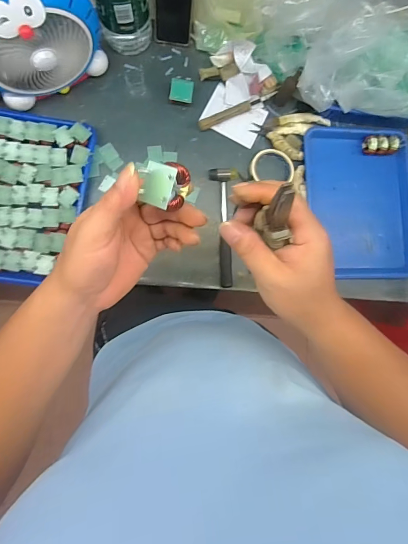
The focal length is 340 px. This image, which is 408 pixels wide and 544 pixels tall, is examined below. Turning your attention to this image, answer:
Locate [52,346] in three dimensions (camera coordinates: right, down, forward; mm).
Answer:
(-127, 58, 311)

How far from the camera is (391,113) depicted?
0.64 metres

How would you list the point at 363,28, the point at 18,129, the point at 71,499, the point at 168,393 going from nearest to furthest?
1. the point at 71,499
2. the point at 168,393
3. the point at 363,28
4. the point at 18,129

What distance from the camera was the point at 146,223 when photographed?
1.095 feet

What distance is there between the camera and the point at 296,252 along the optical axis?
0.939 feet

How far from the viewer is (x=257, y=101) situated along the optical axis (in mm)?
707

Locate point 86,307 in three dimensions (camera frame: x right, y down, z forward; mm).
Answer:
(-103, 27, 319)

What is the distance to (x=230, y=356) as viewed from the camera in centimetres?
37.7

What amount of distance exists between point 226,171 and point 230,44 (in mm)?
283

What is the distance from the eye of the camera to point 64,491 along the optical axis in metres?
0.25

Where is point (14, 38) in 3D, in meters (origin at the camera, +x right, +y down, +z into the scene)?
(-0.301, -0.372, 0.490)

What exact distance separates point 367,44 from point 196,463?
0.58 meters

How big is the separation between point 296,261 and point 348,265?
1.795ft

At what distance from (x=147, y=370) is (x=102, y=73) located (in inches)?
24.79

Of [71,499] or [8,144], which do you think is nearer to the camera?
[71,499]

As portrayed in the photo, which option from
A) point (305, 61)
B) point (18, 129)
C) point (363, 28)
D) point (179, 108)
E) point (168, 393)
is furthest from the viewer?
point (179, 108)

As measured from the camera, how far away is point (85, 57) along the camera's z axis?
594mm

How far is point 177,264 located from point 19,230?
0.31 metres

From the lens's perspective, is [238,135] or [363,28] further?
[238,135]

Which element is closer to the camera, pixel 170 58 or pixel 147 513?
pixel 147 513

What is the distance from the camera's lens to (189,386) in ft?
1.10

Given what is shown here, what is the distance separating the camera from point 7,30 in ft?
1.54

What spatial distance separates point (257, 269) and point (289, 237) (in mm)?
39
